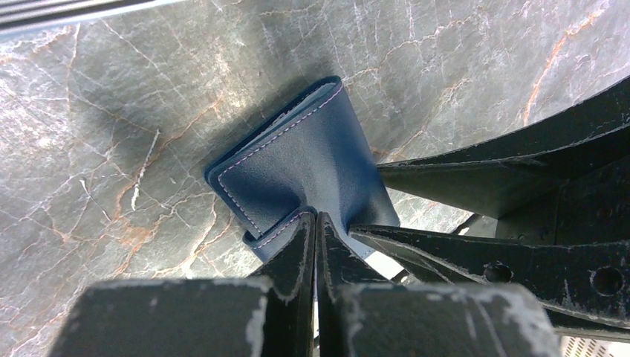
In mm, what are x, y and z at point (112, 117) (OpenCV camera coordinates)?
(-75, -22, 115)

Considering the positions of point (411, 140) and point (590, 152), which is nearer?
point (590, 152)

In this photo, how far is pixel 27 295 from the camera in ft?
0.397

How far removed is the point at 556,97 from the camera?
28.7 centimetres

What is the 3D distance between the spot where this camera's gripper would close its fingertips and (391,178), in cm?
5.5

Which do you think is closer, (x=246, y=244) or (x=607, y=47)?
(x=246, y=244)

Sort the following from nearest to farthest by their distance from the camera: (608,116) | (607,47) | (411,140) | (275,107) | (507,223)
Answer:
1. (608,116)
2. (275,107)
3. (507,223)
4. (411,140)
5. (607,47)

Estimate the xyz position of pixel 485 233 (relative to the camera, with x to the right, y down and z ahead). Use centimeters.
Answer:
(15.3, 5.0, 29.6)

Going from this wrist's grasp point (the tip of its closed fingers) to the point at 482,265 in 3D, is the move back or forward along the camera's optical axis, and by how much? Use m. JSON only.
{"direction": "back", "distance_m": 0.028}

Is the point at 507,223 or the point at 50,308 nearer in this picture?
the point at 50,308

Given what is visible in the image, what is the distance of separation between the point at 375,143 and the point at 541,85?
0.593 ft

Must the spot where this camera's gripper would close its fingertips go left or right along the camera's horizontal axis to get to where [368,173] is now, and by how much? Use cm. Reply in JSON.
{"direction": "right", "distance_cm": 2.8}

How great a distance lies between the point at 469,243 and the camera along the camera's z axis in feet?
0.422

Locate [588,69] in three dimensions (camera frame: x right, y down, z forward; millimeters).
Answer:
(253, -104, 300)

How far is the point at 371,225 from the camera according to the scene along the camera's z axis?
0.539ft

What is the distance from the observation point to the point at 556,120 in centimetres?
12.5

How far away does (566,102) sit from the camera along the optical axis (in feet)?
0.985

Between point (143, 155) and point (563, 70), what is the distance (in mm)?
329

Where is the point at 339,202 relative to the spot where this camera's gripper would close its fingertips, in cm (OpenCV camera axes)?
(1.2, -0.7, 1.7)

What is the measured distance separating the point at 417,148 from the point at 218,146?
0.128 metres

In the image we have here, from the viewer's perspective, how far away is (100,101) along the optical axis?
11.2 cm

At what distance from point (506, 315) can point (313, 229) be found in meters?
0.091

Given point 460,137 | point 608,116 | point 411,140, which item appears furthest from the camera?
point 460,137

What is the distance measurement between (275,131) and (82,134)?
2.71 inches

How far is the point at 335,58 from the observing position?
0.508 feet

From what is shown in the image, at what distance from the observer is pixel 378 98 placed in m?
0.177

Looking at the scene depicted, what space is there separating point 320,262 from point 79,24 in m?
0.107
